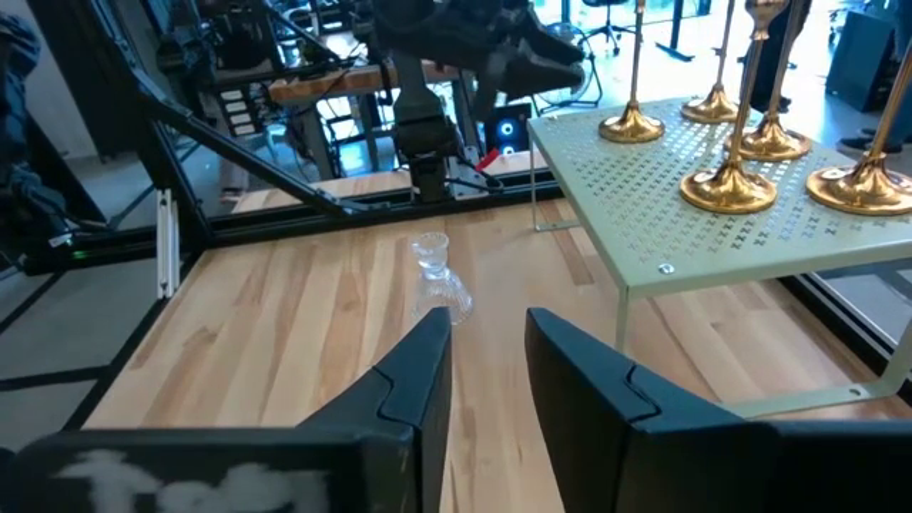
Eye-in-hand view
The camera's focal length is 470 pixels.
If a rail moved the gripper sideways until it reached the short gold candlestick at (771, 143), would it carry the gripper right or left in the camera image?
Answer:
right
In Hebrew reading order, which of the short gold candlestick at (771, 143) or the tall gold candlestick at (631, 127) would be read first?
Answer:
the short gold candlestick
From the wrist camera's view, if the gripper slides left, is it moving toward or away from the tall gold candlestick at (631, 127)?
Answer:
away from
